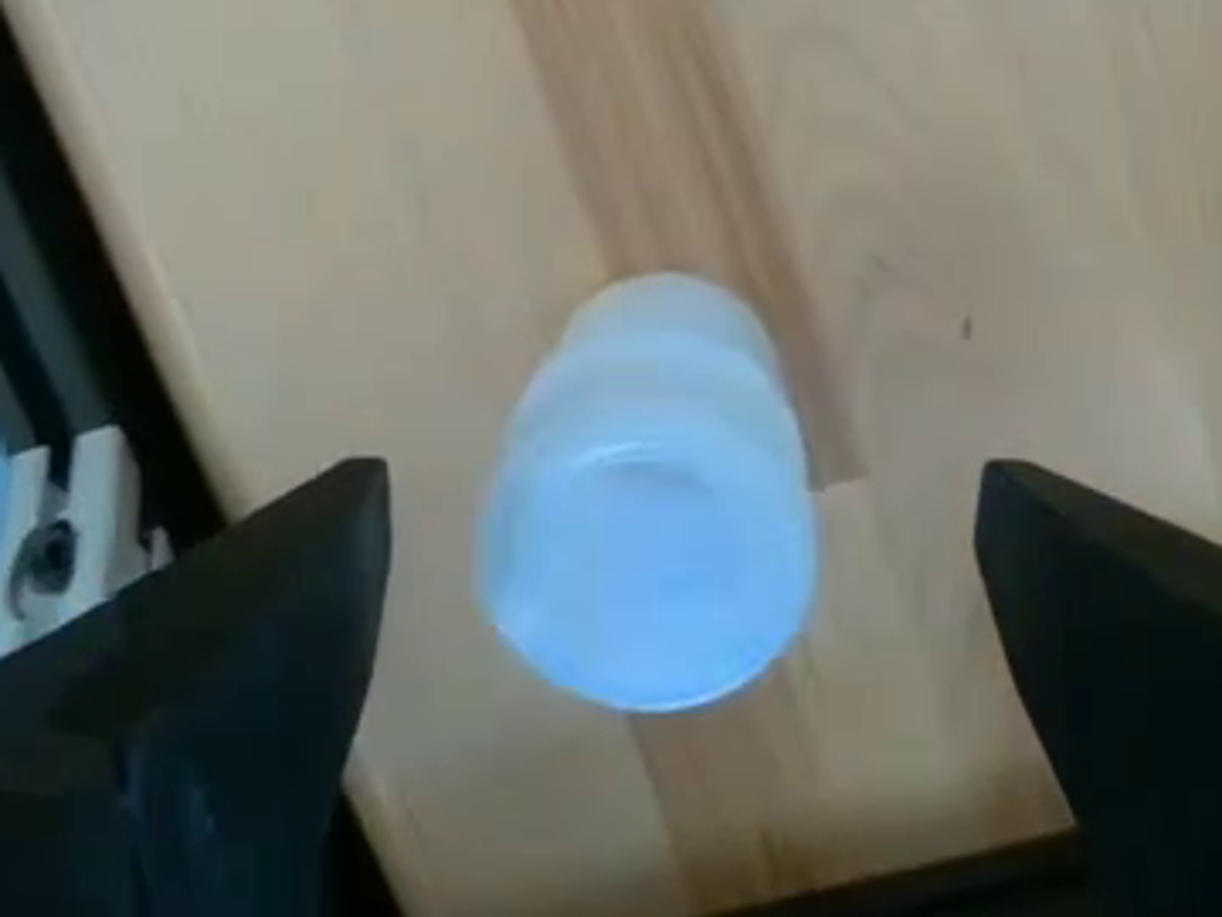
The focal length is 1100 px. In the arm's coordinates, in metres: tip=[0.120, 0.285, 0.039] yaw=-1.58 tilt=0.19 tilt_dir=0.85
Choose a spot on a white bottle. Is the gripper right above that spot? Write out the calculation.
White bottle: at (646, 548)
Spot straight below the gripper: (704, 497)
Error right in the image ~ -0.005 m
Error up in the image ~ -0.002 m
Image right, in the arm's axes = (cos(yaw), sin(yaw)) = (cos(-1.58), sin(-1.58)) = (-0.009, -1.000)
Image up, in the arm's axes = (-sin(yaw), cos(yaw)) = (1.000, -0.009)
Move = error right * image right + error up * image up = -0.005 * (-0.009, -1.000) + (-0.002) * (1.000, -0.009) = (-0.002, 0.005) m
Goal = tip + move = (0.120, 0.285) + (-0.002, 0.005) = (0.118, 0.290) m
Length of the move = sqrt((-0.002)**2 + 0.005**2) = 0.005 m
Lined up (within 0.02 m)? 0.005 < 0.02, so yes
